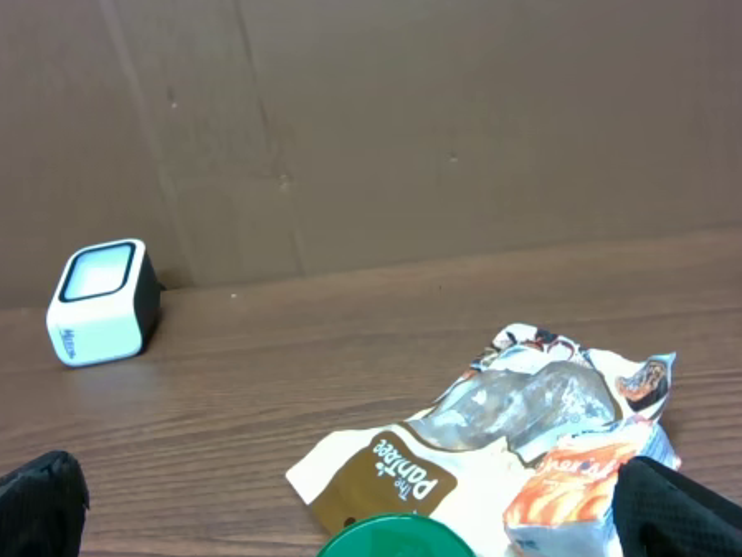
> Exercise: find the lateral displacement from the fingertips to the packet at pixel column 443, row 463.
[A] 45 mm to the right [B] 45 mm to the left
[A]
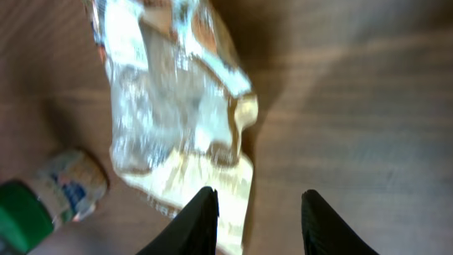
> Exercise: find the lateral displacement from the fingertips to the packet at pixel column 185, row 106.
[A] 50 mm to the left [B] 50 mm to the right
[A]
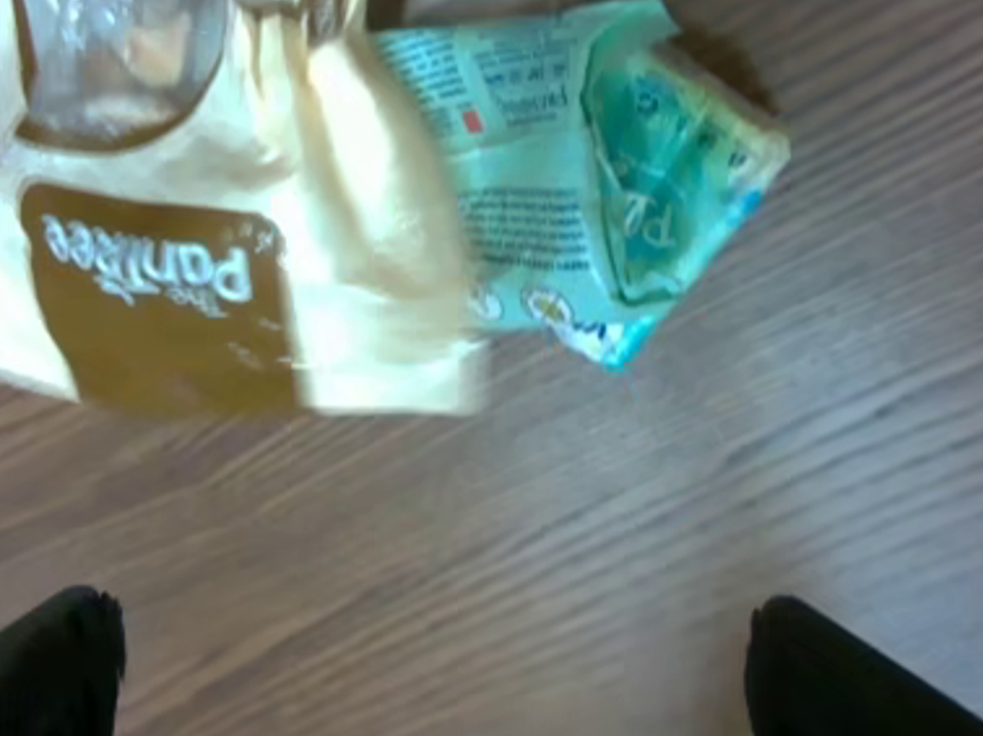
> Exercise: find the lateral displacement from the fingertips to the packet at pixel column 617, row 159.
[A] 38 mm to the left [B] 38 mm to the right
[B]
